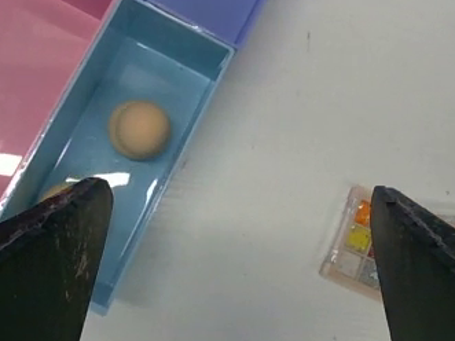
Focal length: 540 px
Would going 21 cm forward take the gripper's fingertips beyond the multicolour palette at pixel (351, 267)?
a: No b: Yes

b

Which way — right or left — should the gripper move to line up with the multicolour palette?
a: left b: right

b

